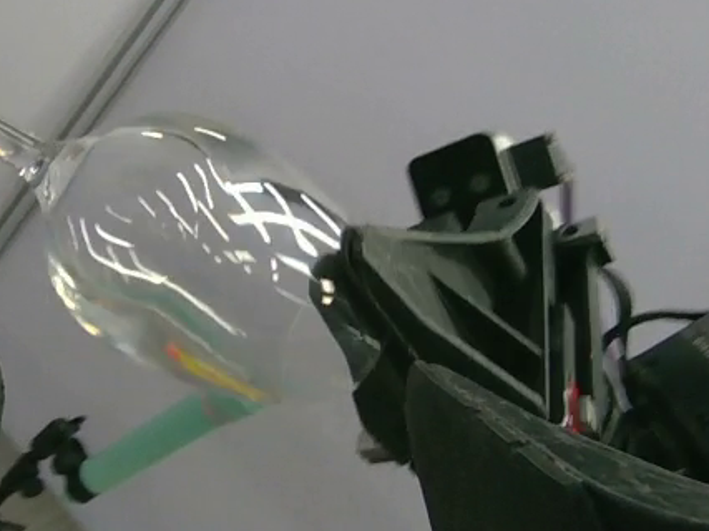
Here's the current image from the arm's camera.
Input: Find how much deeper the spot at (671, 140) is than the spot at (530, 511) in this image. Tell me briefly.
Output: Estimated 604 millimetres.
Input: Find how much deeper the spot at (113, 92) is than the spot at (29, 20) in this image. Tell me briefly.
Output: Estimated 157 millimetres.
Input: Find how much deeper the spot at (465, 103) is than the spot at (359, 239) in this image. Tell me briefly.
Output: Estimated 545 millimetres.
